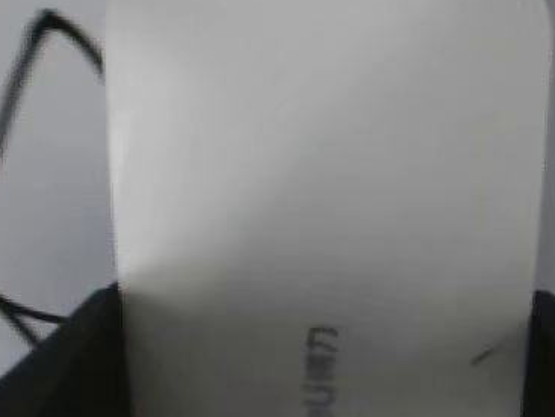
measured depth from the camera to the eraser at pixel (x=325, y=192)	4.1 inches.
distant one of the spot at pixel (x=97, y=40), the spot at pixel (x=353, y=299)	The spot at pixel (x=97, y=40).
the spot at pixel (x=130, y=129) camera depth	4.2 inches.
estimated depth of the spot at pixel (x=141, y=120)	4.2 inches.
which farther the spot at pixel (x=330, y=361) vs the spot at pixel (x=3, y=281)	The spot at pixel (x=3, y=281).
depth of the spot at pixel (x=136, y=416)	4.6 inches.
